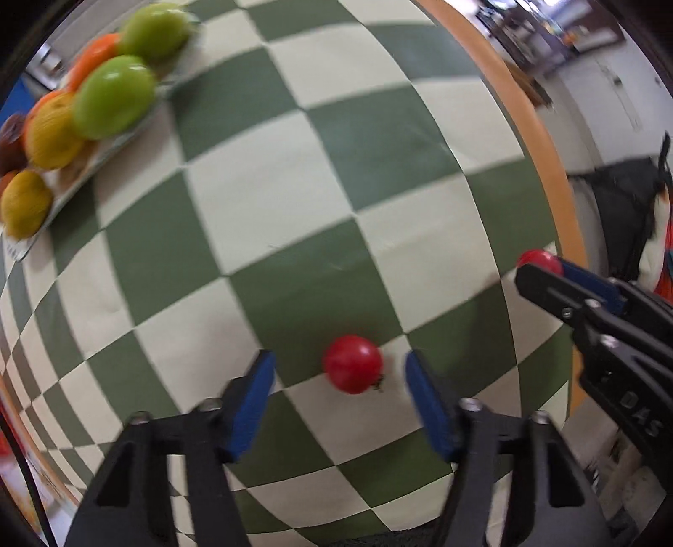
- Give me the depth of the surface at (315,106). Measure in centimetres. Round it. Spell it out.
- Thirteen centimetres
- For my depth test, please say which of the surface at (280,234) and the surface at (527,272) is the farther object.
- The surface at (280,234)
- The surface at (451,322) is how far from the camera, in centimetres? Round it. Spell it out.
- Fifteen centimetres
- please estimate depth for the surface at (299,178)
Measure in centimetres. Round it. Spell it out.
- Fourteen centimetres
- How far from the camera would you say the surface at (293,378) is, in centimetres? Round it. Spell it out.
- Fifteen centimetres
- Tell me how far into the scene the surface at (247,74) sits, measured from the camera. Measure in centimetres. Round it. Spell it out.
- Twelve centimetres
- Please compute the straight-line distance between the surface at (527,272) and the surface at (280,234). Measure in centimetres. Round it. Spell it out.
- Thirteen centimetres
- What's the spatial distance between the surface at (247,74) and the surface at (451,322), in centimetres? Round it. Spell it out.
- Twenty-two centimetres
